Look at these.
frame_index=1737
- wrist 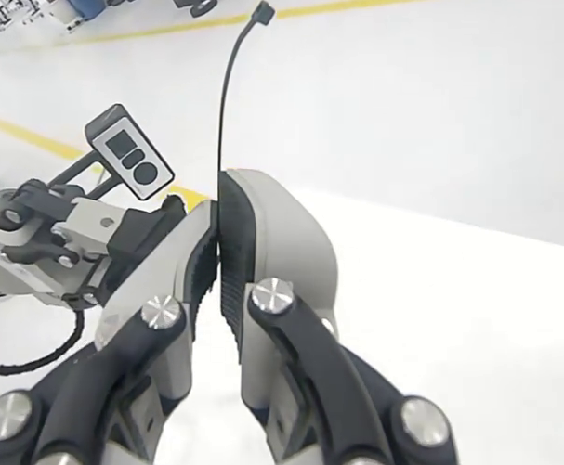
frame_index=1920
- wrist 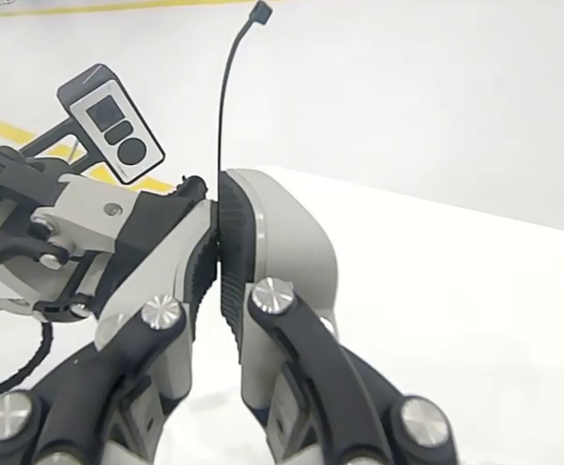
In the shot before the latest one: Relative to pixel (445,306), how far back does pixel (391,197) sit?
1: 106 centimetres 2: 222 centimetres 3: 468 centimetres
1
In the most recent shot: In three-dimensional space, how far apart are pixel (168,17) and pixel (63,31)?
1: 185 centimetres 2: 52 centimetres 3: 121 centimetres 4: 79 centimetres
3
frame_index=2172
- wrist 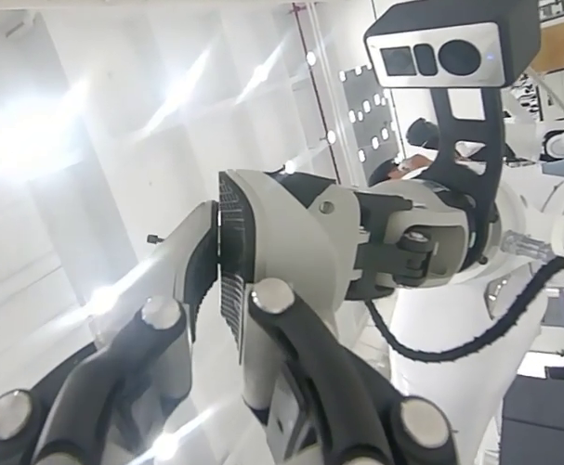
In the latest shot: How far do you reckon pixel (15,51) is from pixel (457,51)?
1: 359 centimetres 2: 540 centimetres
2
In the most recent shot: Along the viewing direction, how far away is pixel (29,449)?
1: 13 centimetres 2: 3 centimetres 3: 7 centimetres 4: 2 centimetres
3
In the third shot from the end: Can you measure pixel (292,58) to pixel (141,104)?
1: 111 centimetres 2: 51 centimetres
1
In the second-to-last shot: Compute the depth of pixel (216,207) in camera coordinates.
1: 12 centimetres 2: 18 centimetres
1
